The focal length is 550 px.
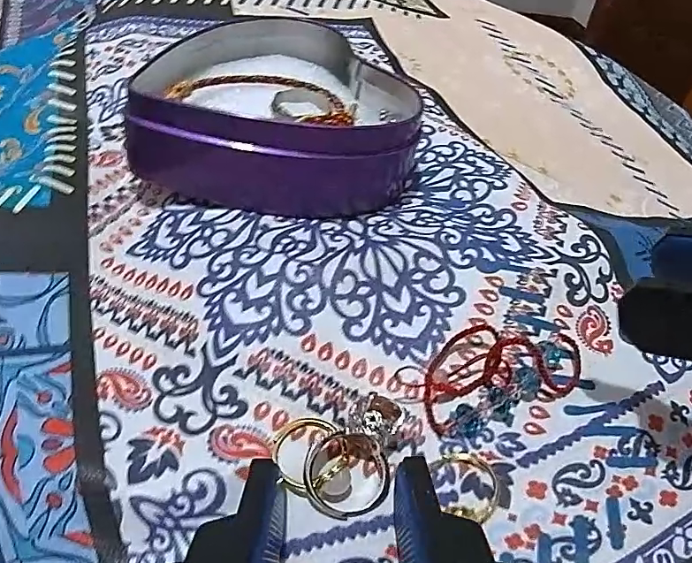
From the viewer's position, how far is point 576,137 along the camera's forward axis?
27.2cm

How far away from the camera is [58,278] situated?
155mm

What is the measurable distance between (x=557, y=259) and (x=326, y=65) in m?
0.124

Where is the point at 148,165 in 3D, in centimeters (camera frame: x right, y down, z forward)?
(-6.6, -4.0, 17.1)

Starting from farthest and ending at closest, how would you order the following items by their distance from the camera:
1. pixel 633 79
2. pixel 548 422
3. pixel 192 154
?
1. pixel 633 79
2. pixel 192 154
3. pixel 548 422

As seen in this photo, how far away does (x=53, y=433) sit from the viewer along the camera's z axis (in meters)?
0.120

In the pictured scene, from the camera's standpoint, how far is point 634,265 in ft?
0.554

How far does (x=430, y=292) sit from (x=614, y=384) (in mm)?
60

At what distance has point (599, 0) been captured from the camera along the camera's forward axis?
181.7 centimetres

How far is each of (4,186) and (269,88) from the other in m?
0.107

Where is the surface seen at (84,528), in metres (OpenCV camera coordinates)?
(-0.062, 0.057, 0.107)

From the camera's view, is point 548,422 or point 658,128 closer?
point 548,422

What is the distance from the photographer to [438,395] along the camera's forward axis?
0.137 m

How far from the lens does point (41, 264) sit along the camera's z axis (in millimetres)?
156

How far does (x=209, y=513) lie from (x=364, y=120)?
5.49 inches

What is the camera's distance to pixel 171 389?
135 mm

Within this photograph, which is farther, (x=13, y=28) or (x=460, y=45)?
(x=13, y=28)
